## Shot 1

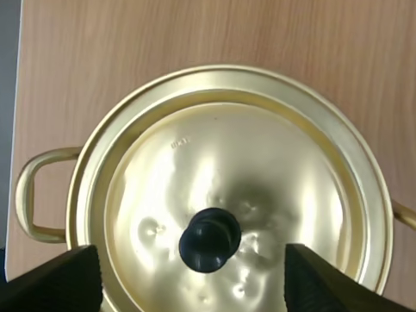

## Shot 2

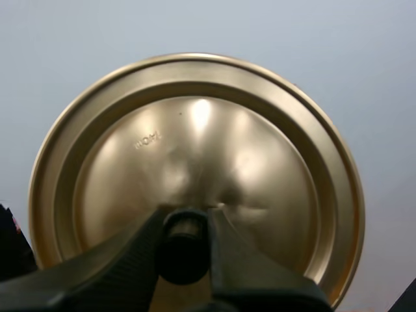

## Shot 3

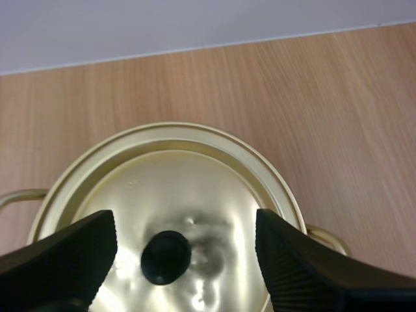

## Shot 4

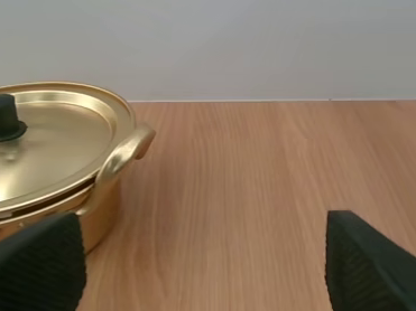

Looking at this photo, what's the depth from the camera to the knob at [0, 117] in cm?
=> ~30.3 cm.
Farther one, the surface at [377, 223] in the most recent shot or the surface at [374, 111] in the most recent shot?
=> The surface at [374, 111] in the most recent shot.
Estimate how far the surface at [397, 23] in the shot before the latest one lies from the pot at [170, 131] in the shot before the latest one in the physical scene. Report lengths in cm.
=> ~30.9 cm.
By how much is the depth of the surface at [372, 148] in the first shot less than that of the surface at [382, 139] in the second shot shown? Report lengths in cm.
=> 21.0 cm.
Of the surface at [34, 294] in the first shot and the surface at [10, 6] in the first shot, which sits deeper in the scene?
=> The surface at [10, 6] in the first shot.
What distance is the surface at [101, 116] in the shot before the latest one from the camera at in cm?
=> ~28.0 cm.
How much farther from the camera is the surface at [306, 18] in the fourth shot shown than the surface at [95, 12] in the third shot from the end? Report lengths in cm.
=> 8.5 cm.
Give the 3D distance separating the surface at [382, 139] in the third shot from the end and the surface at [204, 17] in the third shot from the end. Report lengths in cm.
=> ~36.6 cm.
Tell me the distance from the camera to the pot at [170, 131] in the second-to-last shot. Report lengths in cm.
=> ~17.8 cm.
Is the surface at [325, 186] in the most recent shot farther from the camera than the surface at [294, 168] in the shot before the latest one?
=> Yes.
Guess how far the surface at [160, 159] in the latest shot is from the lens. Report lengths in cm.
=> ~42.2 cm.
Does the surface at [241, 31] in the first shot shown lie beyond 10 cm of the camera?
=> Yes.
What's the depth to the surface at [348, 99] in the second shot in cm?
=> ~42.5 cm.
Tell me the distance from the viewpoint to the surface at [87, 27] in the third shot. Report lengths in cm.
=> ~24.4 cm.
